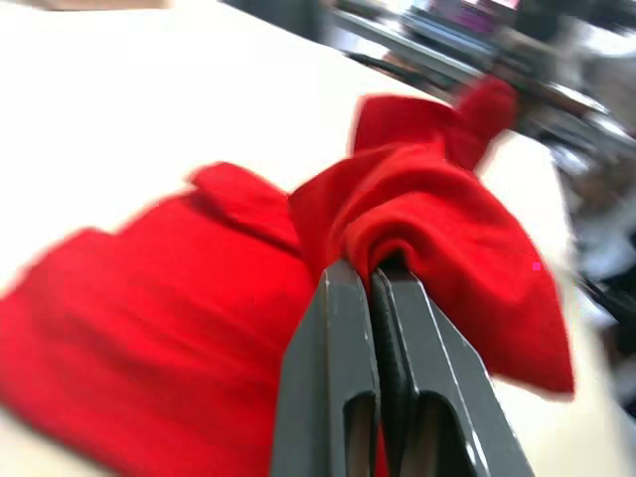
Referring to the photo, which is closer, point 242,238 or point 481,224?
point 481,224

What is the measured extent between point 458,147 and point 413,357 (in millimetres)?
133

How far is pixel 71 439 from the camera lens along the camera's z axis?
160mm

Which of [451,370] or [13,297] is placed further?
[13,297]

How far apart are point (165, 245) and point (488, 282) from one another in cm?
21.7

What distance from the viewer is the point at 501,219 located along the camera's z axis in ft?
0.344

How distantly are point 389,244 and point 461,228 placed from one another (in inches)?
1.29

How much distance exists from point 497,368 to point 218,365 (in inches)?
5.76

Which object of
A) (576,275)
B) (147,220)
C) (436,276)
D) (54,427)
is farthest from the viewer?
(576,275)

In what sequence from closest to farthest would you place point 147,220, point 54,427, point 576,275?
point 54,427
point 147,220
point 576,275

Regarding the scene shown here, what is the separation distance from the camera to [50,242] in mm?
237

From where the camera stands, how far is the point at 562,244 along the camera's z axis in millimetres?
440

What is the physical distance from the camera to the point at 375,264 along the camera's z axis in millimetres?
81

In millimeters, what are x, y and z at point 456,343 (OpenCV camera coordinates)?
(23, 17, 64)

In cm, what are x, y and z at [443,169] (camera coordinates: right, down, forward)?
(3.5, -1.9, 10.9)

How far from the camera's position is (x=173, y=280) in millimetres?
234

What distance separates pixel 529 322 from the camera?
88 mm

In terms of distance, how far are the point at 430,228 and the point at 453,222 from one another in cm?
2.3

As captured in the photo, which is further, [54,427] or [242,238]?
[242,238]

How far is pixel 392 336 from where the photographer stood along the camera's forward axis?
0.214 ft

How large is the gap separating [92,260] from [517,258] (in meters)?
0.226

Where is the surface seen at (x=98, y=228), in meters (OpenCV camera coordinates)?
(-0.145, -0.006, 0.257)

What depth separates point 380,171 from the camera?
0.403ft
